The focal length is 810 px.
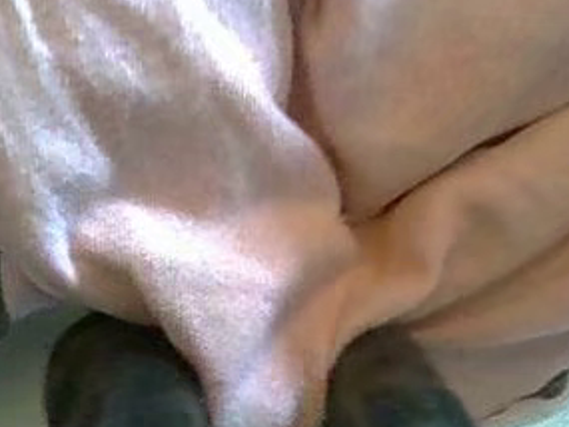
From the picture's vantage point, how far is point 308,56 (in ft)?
0.256

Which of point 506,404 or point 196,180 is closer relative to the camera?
point 196,180

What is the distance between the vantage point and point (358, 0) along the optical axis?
75mm

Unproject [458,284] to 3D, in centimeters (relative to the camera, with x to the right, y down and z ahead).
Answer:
(1.9, 0.8, 8.9)

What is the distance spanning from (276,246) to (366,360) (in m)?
0.015

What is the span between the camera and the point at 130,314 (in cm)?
7.5

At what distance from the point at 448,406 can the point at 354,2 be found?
3.8 centimetres

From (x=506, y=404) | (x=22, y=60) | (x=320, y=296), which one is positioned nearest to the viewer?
(x=22, y=60)

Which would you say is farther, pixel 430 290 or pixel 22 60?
pixel 430 290

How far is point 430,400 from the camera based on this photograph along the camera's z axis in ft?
0.243

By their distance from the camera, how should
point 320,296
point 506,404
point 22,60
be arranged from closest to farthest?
point 22,60 → point 320,296 → point 506,404

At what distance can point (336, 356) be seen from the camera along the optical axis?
84 mm

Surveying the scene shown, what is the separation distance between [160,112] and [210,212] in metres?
0.012

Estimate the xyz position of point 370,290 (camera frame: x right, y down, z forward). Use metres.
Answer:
(0.009, 0.008, 0.086)

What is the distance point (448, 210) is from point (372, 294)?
0.012 m

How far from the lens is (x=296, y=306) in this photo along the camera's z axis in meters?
0.081

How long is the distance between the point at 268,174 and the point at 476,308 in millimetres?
32

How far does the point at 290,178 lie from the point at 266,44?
0.013 m

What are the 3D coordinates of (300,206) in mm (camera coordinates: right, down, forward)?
(1, -1, 81)

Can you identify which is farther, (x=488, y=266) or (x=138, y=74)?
(x=488, y=266)

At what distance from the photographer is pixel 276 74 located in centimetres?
7.6

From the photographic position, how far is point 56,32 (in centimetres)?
6.3

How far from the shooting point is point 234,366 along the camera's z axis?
2.94 inches
